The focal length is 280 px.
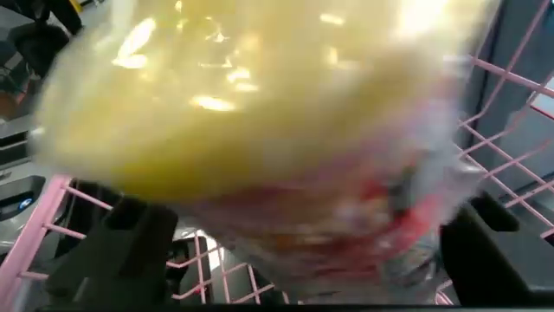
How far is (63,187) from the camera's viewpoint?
17.2cm
